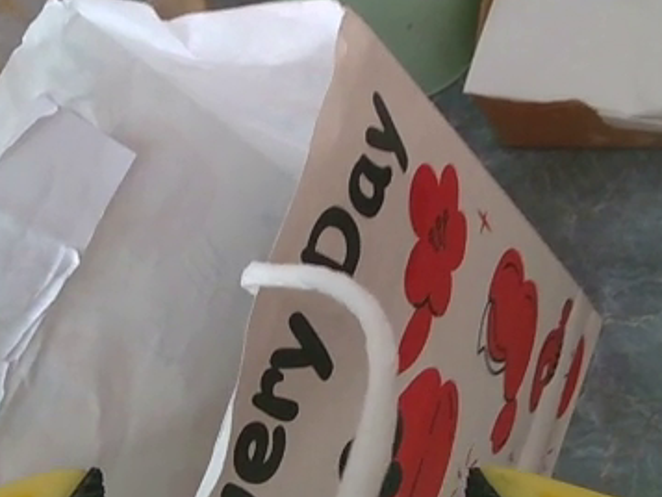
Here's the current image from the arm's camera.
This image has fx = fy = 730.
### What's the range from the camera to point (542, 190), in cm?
40.2

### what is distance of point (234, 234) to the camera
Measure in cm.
29.7

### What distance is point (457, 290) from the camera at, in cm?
20.0

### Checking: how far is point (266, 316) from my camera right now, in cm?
14.2

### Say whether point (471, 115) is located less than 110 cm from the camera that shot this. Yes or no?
Yes

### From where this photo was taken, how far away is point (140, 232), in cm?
26.2

